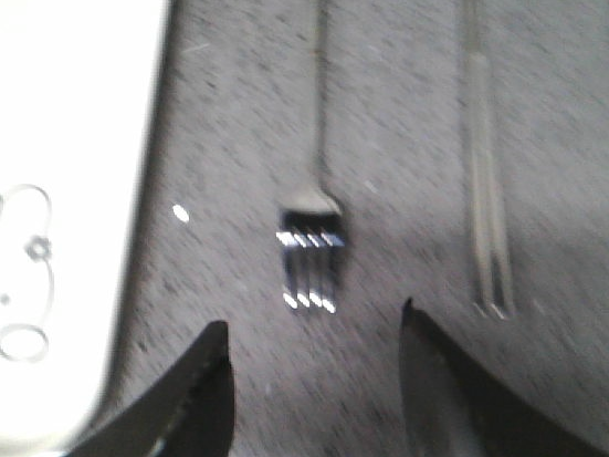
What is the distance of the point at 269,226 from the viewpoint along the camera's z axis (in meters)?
0.234

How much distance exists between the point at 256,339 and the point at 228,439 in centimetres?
11.5

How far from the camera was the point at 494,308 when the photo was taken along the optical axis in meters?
0.222

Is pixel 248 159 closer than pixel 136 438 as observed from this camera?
No

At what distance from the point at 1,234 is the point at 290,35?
156mm

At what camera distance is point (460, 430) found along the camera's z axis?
0.250 feet

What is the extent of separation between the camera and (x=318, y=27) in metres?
0.260

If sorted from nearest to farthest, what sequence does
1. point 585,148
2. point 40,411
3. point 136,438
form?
1. point 136,438
2. point 40,411
3. point 585,148

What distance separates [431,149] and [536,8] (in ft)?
0.299

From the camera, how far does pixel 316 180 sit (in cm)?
23.9

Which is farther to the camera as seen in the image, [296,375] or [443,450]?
[296,375]

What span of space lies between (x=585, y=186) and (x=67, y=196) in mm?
223

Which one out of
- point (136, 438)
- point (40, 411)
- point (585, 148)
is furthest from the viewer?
point (585, 148)

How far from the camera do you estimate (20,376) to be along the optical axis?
0.717 ft

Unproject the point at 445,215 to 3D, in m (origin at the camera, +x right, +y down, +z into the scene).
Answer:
(0.060, -0.006, 0.233)

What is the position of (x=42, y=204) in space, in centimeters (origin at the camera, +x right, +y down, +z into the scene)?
(-11.3, -1.1, 23.7)

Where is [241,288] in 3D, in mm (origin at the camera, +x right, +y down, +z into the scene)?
(-26, 25, 227)

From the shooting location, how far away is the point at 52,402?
0.213 m

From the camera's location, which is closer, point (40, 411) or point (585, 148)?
point (40, 411)

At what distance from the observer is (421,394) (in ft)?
0.319

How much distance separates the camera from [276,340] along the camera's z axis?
0.726ft

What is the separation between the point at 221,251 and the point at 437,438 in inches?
6.06

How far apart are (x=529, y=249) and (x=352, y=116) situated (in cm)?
9.5
